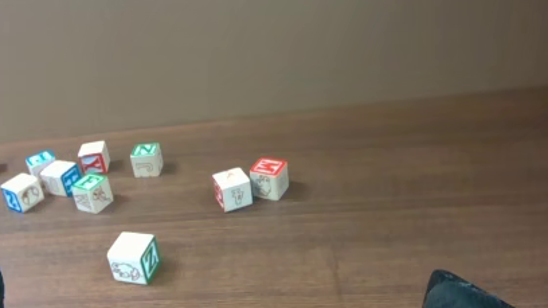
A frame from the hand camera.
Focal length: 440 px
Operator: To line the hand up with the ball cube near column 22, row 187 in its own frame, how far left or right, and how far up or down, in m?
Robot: left: 0.212 / down: 0.184
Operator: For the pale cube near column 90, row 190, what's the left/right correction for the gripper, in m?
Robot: left: 0.129
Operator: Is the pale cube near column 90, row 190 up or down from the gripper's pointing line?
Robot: down
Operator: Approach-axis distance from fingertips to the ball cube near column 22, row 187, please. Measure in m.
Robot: 0.334
